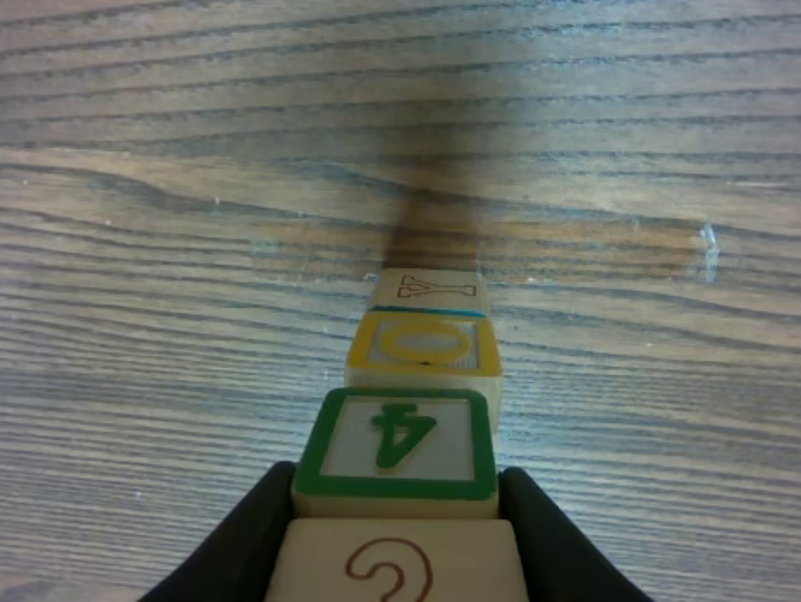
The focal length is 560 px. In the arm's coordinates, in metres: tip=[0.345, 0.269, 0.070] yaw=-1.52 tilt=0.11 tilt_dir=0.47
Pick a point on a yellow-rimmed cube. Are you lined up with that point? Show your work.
Yellow-rimmed cube: pixel (418, 351)
Going straight down, the gripper lands at: (428, 325)
Gap right in the picture ~ -0.001 m
Gap up in the picture ~ 0.014 m (as if seen from straight overhead; perspective puts the point's pixel below the landing spot)
Picture right, in the arm's axes = (cos(yaw), sin(yaw)) = (cos(-1.52), sin(-1.52)) = (0.051, -0.999)
Picture up, in the arm's axes = (-sin(yaw), cos(yaw)) = (0.999, 0.051)
Move = gap right * picture right + gap up * picture up = -0.001 * (0.051, -0.999) + 0.014 * (0.999, 0.051) = (0.014, 0.002) m
Target = tip + move = (0.345, 0.269) + (0.014, 0.002) = (0.359, 0.271) m
Distance to move = sqrt(0.014**2 + 0.002**2) = 0.014 m
Lined up (within 0.02 m)? 0.014 < 0.02, so yes
